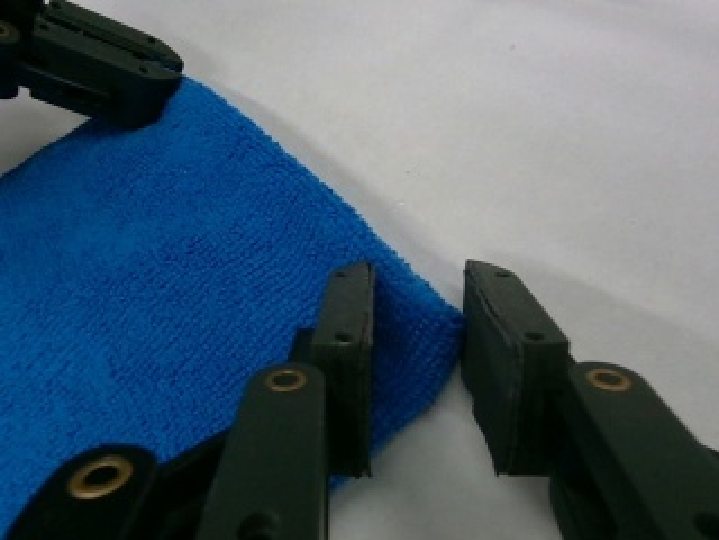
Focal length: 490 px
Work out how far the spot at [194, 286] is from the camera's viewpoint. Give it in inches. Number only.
4.4

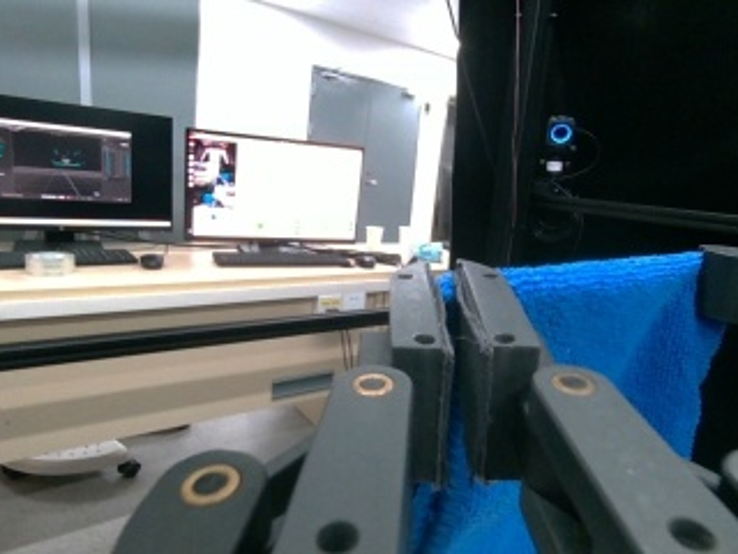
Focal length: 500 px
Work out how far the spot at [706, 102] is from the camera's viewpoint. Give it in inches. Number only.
43.2

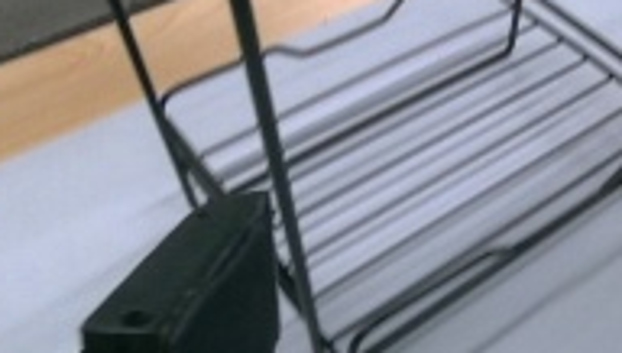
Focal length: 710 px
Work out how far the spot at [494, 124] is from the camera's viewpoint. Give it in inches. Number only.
14.0

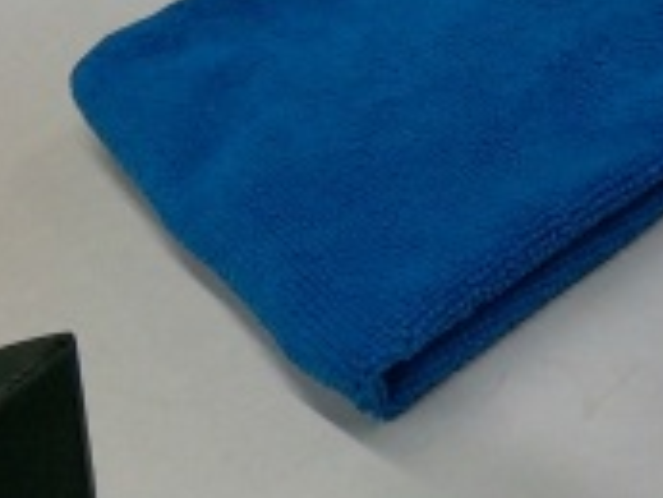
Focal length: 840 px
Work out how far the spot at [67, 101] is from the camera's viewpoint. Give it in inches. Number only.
11.1

